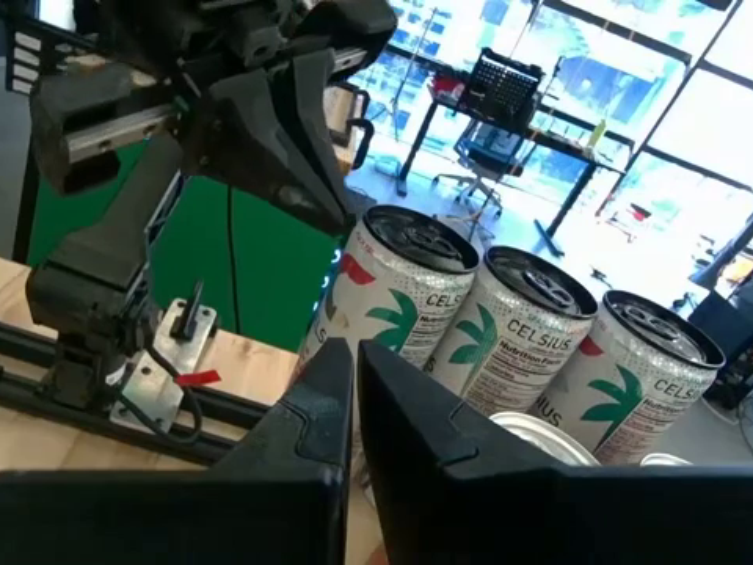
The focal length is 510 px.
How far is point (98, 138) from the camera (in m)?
0.183
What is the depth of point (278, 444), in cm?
6.3
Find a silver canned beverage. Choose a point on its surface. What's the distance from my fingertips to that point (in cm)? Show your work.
Where the fingertips would meet: at (365, 363), depth ≈ 10.9 cm
Silver canned beverage: at (515, 335), depth ≈ 21.0 cm
Forward = object depth − fingertip depth = 21.0 − 10.9 = 10.1 cm
Right of the fingertips ≈ 7.2 cm
Down from the fingertips ≈ 0.6 cm
Distance = √(forward² + right² + down²) = √(10.1² + 7.2² + 0.6²) = 12.4 cm
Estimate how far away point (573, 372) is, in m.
0.230
